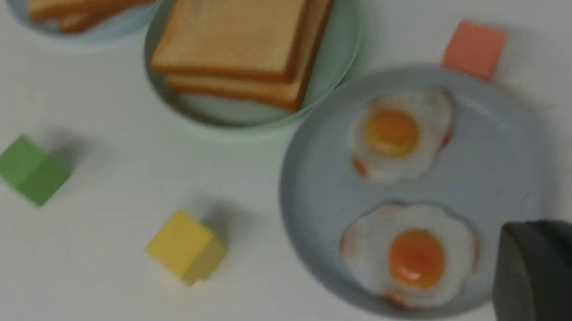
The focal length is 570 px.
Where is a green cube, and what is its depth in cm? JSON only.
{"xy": [28, 168], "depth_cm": 43.4}
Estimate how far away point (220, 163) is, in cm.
45.1
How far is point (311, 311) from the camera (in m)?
0.382
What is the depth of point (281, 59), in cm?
43.3
